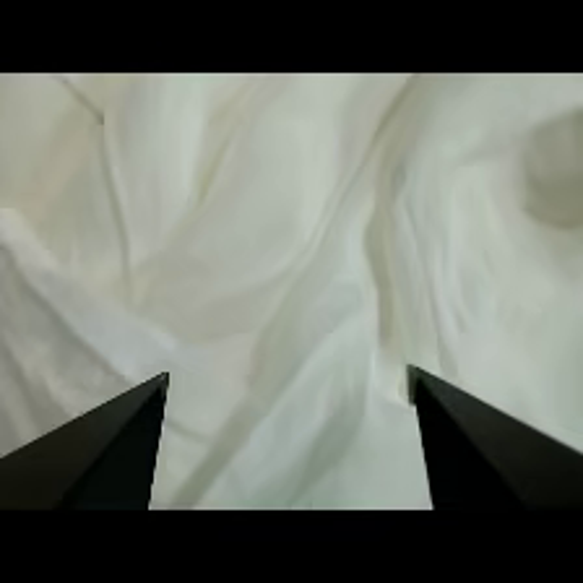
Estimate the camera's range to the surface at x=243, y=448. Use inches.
Depth: 10.6 inches.
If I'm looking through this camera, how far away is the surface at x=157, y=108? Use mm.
About 220 millimeters from the camera.
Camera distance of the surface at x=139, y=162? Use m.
Looks like 0.219 meters.
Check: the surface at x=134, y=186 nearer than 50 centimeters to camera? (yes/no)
yes
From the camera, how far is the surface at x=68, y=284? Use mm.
Its depth is about 214 millimeters.
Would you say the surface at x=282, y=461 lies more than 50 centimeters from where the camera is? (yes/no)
no
